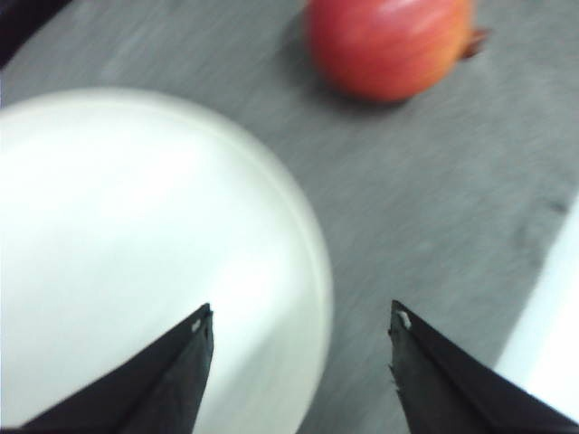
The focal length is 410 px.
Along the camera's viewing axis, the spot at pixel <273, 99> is 24 cm out.
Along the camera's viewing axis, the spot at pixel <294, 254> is 21 cm out.
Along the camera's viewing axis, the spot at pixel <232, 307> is 20 cm out.
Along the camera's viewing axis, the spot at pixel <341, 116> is 24 cm out.
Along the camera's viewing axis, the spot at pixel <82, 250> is 20 cm out.
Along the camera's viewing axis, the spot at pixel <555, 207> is 22 cm out.
